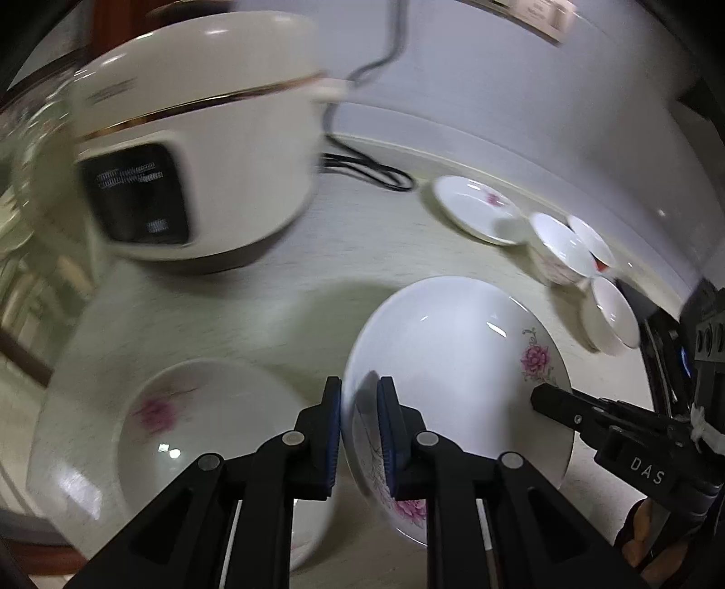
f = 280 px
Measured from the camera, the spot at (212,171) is 11.7 cm away.
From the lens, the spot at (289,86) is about 10.5 cm away.
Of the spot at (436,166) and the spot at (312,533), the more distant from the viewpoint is the spot at (436,166).
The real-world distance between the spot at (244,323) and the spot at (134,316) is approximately 10.0 cm.
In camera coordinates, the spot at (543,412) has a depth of 14.0 cm.
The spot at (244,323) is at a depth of 19.4 cm.
